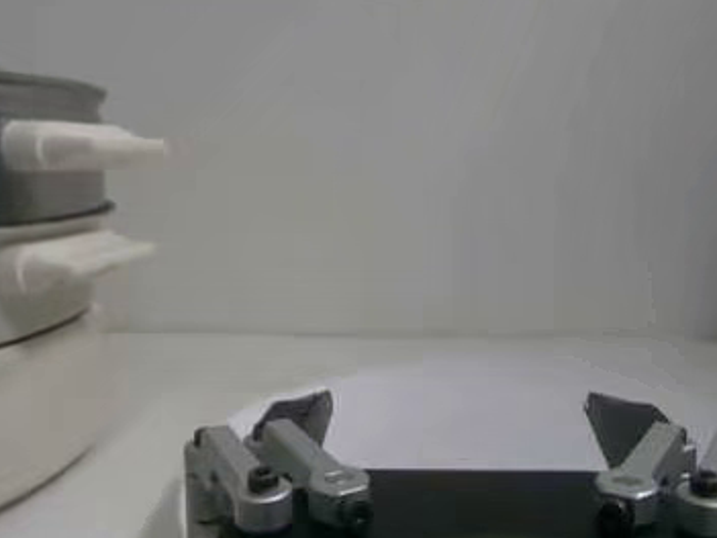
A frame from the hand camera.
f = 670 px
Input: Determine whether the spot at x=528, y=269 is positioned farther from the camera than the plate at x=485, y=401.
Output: Yes.
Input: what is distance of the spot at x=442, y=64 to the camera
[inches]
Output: ~24 in.
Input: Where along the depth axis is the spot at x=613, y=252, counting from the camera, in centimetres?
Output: ~63 cm.
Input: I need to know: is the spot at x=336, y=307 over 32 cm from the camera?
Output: Yes.
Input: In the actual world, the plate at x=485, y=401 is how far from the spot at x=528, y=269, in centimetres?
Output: ~23 cm.
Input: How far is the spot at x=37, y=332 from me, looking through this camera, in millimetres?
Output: ~359 mm.
